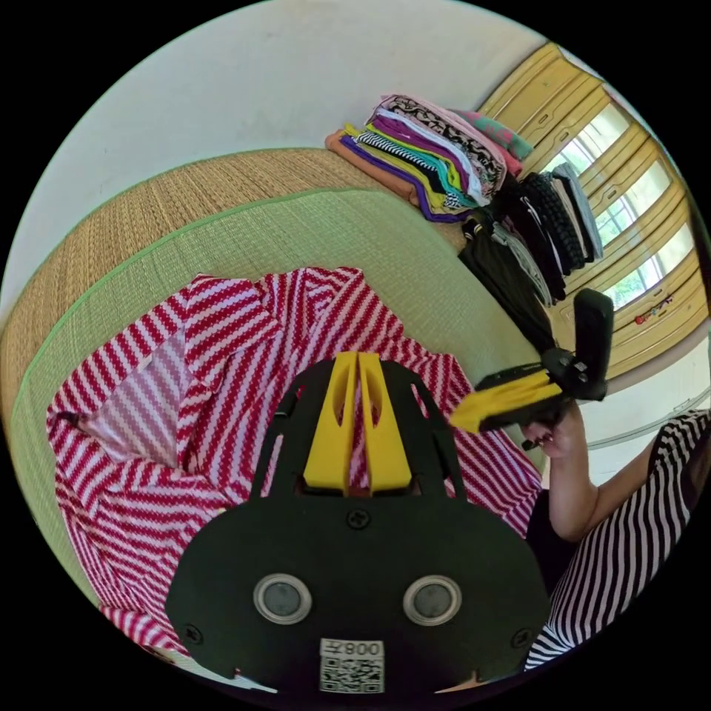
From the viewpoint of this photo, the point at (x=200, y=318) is sixteen centimetres away.
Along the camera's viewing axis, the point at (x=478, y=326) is thirty-four centimetres out.
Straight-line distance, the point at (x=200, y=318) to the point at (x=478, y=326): forty centimetres.
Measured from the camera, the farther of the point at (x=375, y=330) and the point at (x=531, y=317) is the point at (x=531, y=317).
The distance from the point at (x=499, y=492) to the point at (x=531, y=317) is forty-three centimetres.
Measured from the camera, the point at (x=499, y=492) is twenty-three centimetres away.
